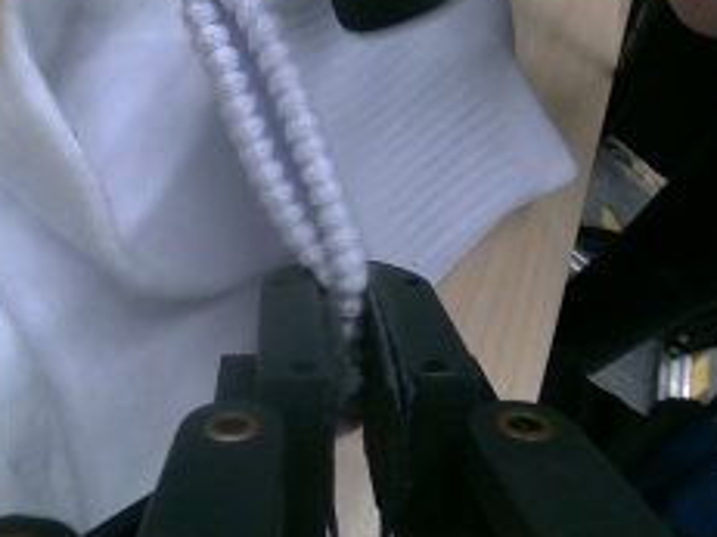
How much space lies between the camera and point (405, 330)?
8.5 cm

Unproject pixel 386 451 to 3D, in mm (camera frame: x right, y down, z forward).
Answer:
(3, 22, 81)

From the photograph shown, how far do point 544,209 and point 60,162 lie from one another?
157 millimetres

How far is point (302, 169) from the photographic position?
96 millimetres

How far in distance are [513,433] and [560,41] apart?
234mm

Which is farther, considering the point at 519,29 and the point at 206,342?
the point at 519,29

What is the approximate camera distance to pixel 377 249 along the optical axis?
16.6cm

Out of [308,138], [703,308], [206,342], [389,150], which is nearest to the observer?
[308,138]

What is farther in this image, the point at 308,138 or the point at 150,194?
the point at 150,194

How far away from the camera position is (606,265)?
0.423 m

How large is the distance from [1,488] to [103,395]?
0.064 ft

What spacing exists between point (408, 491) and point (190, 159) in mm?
84

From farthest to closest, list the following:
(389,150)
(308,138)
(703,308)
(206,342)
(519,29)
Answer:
(703,308)
(519,29)
(389,150)
(206,342)
(308,138)

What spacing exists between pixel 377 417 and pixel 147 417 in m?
0.041

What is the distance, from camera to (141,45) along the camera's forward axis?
0.472 feet

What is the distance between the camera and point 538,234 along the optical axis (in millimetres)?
208

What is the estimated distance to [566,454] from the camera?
0.064m

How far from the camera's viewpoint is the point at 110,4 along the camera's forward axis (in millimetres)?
138

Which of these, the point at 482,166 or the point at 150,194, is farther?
the point at 482,166

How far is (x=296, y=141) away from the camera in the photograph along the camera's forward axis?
95mm

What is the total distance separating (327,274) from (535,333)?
103 mm

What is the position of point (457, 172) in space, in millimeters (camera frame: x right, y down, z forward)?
(23, -23, 165)

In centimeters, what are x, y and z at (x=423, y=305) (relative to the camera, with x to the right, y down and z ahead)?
(0.8, 0.5, 9.1)
